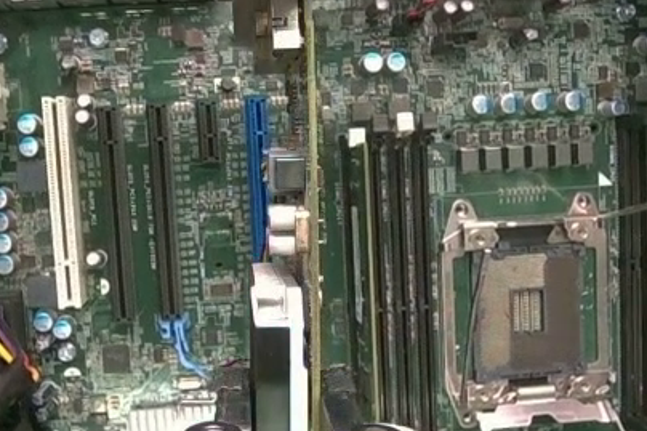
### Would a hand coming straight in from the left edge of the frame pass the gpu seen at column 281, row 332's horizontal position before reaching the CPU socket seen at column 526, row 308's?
yes

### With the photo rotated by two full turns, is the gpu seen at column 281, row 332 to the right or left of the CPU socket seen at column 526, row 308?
left

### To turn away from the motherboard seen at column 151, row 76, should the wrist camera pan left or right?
right

